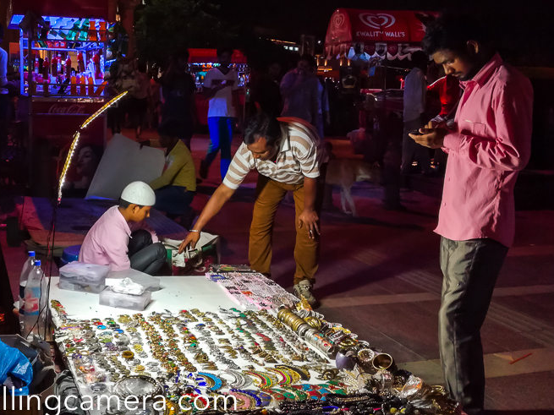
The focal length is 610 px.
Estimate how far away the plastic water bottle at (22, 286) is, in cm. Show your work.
Edge pixels: (33, 250), (19, 313)
Real size ≈ 38.4 cm
Size in the image = √((33 - 19)² + (313 - 250)²) = 65 px
Distance = focal length · real size / size in the image = 610 · 38.4 / 65 = 360.4 cm
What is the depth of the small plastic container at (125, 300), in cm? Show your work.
Edge pixels: (99, 296), (150, 301)
Real size ≈ 29.3 cm
Size in the image = √((150 - 99)² + (301 - 296)²) = 51 px
Distance = focal length · real size / size in the image = 610 · 29.3 / 51 = 350.5 cm
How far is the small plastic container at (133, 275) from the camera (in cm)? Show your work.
Edge pixels: (107, 275), (159, 282)
Real size ≈ 33.3 cm
Size in the image = √((159 - 107)² + (282 - 275)²) = 52 px
Distance = focal length · real size / size in the image = 610 · 33.3 / 52 = 390.6 cm
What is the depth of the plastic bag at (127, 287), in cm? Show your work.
Edge pixels: (105, 283), (144, 288)
Real size ≈ 23.0 cm
Size in the image = √((144 - 105)² + (288 - 283)²) = 39 px
Distance = focal length · real size / size in the image = 610 · 23.0 / 39 = 359.7 cm
